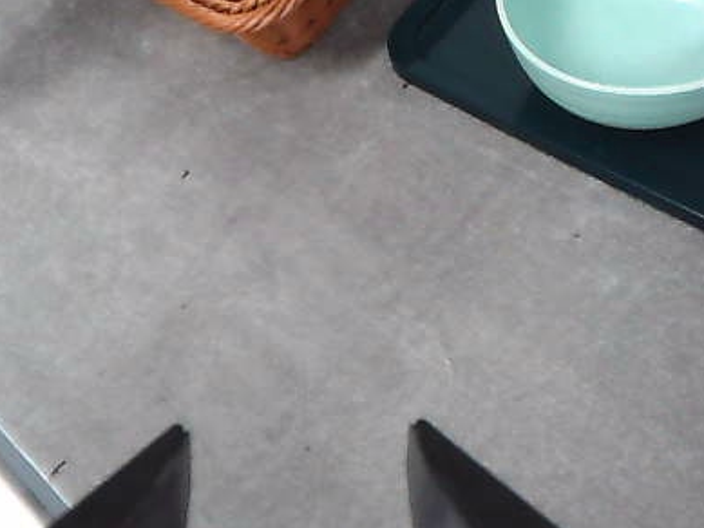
point (230, 416) distance from viewpoint = 35cm
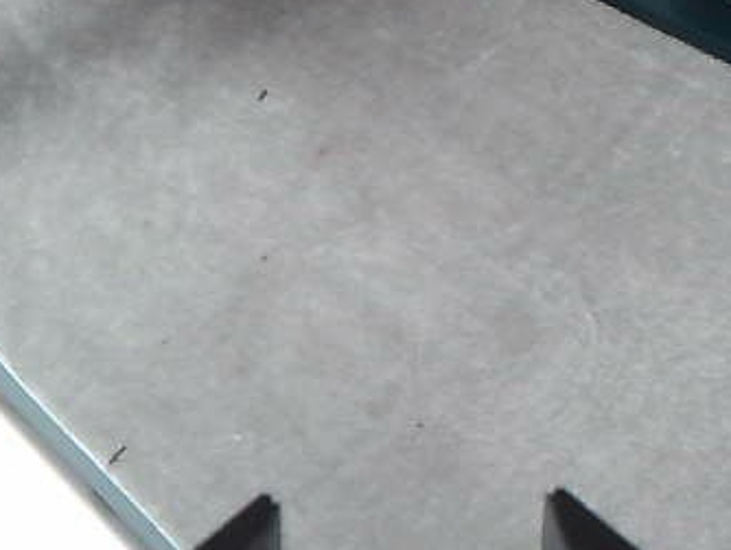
point (178, 250) distance from viewpoint = 40cm
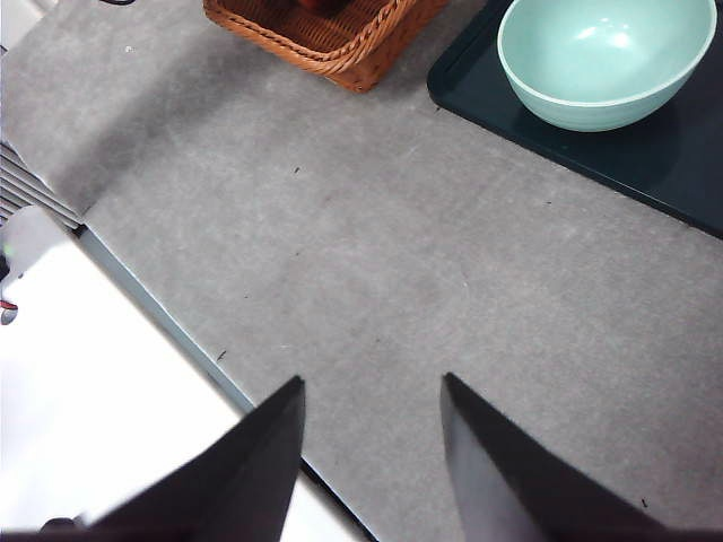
point (681, 40) distance from viewpoint = 31cm
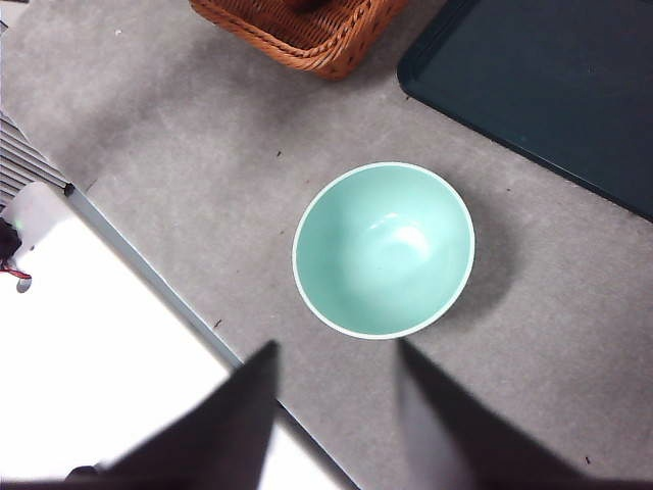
point (124, 217) distance from viewpoint = 45cm
